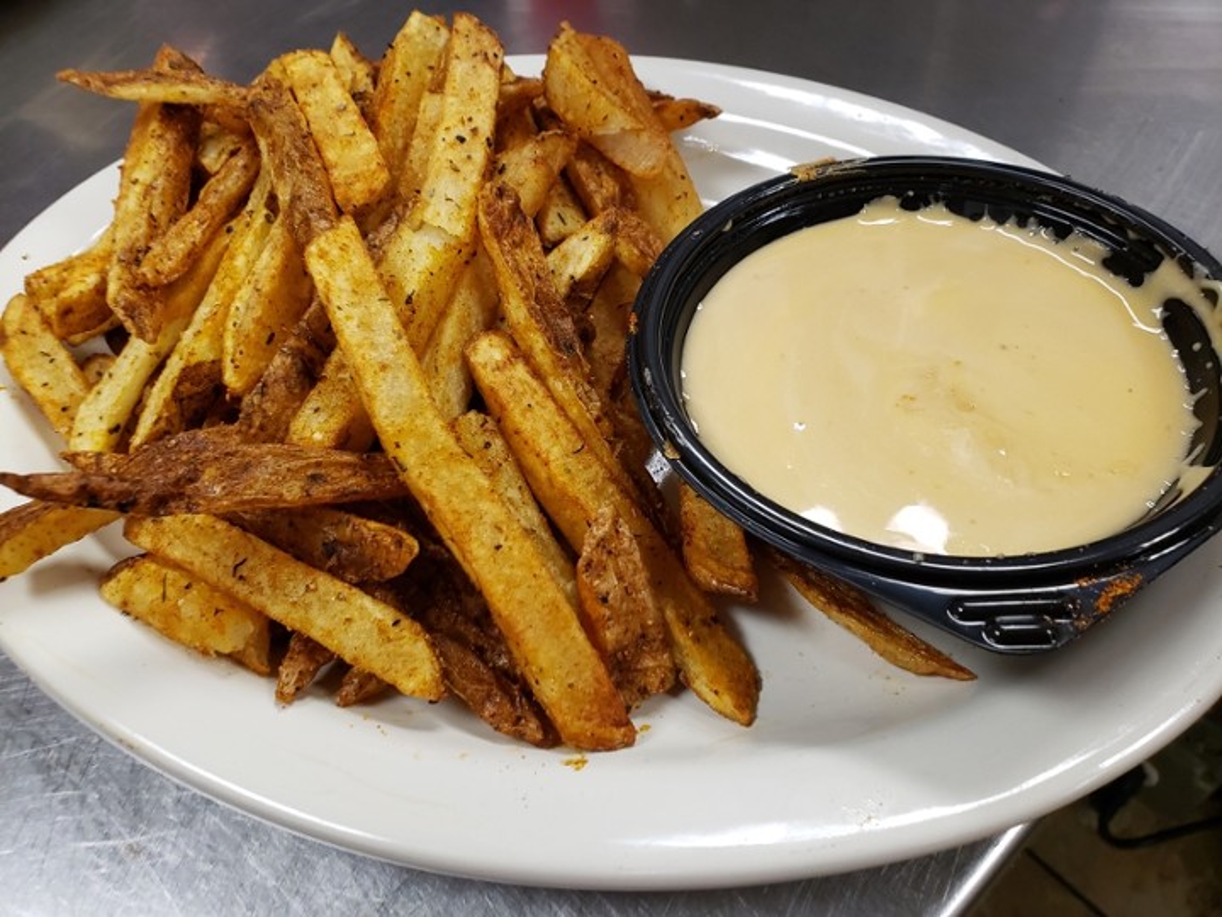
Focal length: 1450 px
Operator: Which has more distance from the camera: the beer cheese sauce at (942, 382) or the spot at pixel (90, 218)? Use a full sentence.
Robot: Between the spot at pixel (90, 218) and the beer cheese sauce at (942, 382), the one lying at greater depth is the spot at pixel (90, 218).
Operator: Please identify which of the fry with potato skin at (464, 503) and the spot at pixel (168, 301) is nearest the camera. Use a full sentence.
Robot: Of the fry with potato skin at (464, 503) and the spot at pixel (168, 301), the lower depth value goes to the fry with potato skin at (464, 503).
Operator: Estimate the real-world distance between the beer cheese sauce at (942, 382) and the fry with potato skin at (464, 503). Report lengths in cm. Use a full sentence.
Robot: The straight-line distance between the beer cheese sauce at (942, 382) and the fry with potato skin at (464, 503) is 9.1 cm.
Operator: What's the distance to the spot at pixel (257, 761) from the camera position (cm)? Use a full sentence.
Robot: The depth of the spot at pixel (257, 761) is 23.4 cm.
Operator: What's the distance to the spot at pixel (1031, 741) from the camera position (cm)? Use a full sentence.
Robot: In camera coordinates, the spot at pixel (1031, 741) has a depth of 23.1 cm.
